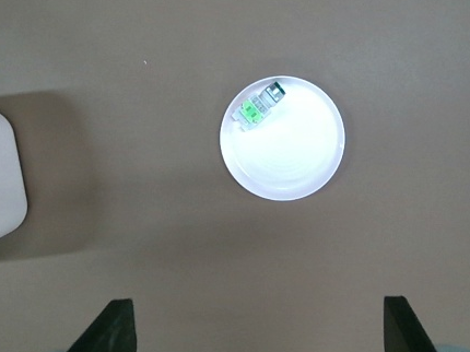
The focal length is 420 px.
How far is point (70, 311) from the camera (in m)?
0.681
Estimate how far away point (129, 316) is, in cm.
14.7
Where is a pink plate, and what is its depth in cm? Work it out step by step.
Position in the image: (296, 173)
Endpoints: (220, 138), (345, 138)
Size in the image = 345 - 220 = 125 px
Actual size ≈ 18.7 cm
Depth = focal length × actual size / size in the image = 420 × 18.7 / 125 = 62.8 cm
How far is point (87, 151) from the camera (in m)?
0.655
